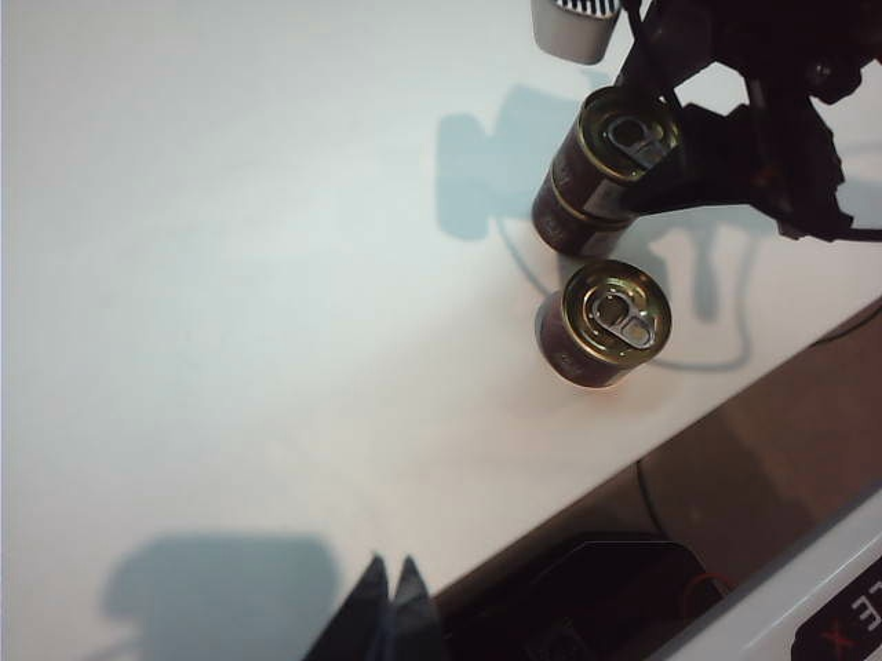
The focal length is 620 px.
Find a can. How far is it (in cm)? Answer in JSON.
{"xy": [604, 324], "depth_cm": 28.8}
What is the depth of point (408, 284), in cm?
32.0
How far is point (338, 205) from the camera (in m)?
0.331
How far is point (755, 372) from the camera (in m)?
0.335
